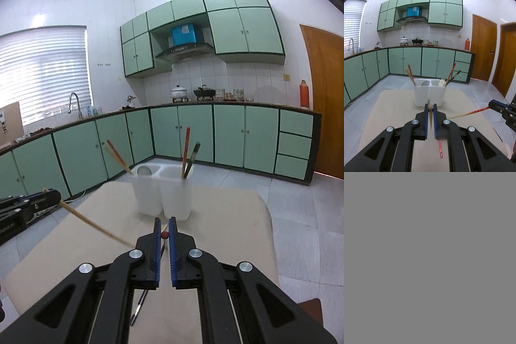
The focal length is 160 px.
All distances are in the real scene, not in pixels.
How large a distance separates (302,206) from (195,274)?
4.849ft

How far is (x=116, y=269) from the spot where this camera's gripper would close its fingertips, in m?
0.068

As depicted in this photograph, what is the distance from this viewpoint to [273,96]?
1.577 meters

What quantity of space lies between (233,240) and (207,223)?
0.081m

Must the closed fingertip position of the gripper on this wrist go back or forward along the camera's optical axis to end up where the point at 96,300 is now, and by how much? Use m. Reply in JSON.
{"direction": "back", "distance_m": 0.074}

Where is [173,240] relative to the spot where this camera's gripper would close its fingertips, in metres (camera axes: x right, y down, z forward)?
(0.006, -0.003, -0.037)

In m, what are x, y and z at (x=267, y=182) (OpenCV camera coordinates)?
(0.971, 0.101, 1.430)

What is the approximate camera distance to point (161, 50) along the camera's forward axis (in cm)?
191.8

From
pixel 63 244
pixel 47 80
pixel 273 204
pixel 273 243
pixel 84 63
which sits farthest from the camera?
pixel 84 63

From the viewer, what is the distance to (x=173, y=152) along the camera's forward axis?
2185mm

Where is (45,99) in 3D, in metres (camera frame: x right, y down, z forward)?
(-1.483, -0.891, 1.355)

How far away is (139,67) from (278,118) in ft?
6.397

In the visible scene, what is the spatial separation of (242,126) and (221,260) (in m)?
1.532

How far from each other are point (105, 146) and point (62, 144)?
46.4 centimetres

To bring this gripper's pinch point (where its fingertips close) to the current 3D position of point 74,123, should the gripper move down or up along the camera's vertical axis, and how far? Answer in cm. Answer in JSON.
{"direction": "up", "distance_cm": 52.0}

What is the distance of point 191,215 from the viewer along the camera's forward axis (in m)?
0.397

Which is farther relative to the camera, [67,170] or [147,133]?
[147,133]

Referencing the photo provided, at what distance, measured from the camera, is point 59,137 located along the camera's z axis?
1.214 meters

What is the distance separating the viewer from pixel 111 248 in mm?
308

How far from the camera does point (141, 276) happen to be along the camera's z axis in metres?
0.063

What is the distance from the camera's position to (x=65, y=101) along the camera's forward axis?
157.9 cm

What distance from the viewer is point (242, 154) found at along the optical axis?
1632 millimetres

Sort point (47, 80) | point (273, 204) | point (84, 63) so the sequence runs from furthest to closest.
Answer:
point (84, 63), point (47, 80), point (273, 204)

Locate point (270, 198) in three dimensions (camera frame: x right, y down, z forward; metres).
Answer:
(0.859, 0.211, 1.209)

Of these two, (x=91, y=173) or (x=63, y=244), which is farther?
(x=91, y=173)

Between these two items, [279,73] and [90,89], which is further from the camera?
[90,89]

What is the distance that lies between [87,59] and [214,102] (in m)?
1.819
